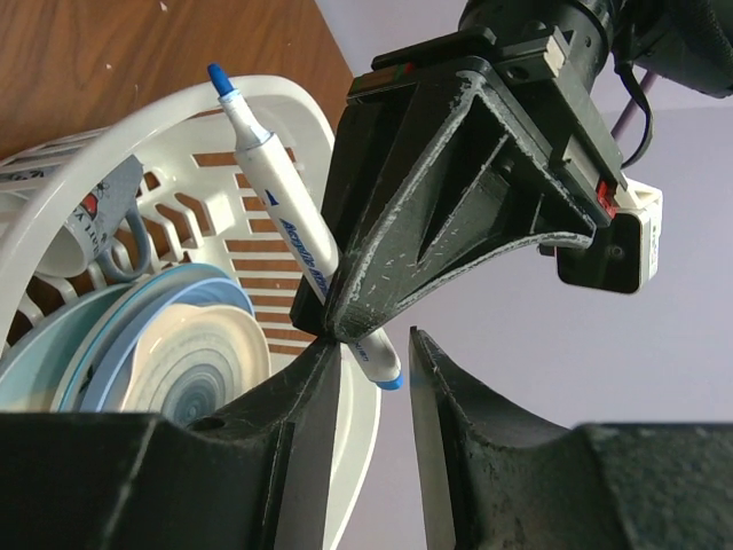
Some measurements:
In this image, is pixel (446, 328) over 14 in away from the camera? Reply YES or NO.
YES

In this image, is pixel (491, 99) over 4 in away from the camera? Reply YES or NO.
YES

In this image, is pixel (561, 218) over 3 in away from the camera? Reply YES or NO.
YES

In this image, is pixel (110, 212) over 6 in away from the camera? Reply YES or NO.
YES

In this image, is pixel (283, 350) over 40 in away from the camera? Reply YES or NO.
NO

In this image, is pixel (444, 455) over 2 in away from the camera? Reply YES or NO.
YES

